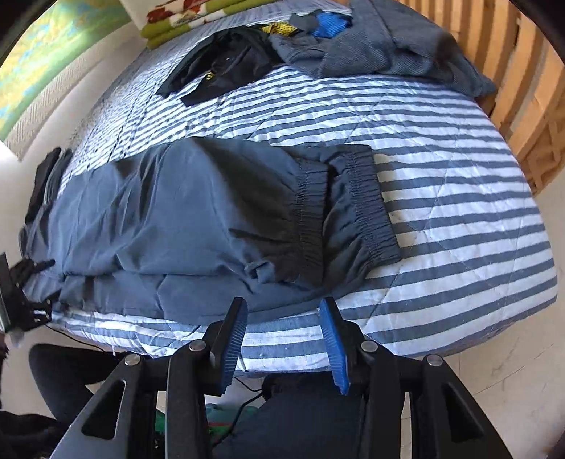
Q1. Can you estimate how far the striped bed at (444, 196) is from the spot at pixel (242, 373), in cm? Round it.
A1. 25

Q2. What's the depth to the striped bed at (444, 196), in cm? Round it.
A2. 18

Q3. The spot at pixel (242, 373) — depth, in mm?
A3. 161

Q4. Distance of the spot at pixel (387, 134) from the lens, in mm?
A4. 220

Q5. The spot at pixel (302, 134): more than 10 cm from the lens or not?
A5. Yes

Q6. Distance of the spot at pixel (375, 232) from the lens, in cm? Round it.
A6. 17

